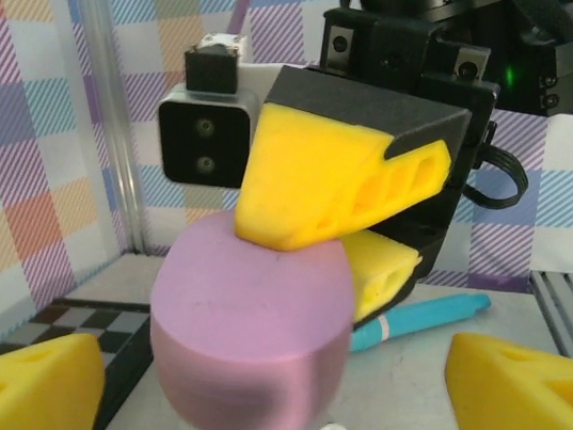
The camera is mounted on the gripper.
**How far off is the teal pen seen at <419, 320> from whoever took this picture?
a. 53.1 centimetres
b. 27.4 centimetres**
a

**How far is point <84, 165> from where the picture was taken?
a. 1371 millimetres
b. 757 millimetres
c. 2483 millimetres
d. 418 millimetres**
b

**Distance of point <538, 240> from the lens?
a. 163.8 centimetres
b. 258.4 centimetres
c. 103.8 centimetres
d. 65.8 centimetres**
d

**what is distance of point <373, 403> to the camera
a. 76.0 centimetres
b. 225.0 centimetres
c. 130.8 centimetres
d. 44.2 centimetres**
d

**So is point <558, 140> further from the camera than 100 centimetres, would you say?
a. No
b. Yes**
a

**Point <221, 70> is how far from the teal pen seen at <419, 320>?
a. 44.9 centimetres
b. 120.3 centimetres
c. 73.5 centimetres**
a

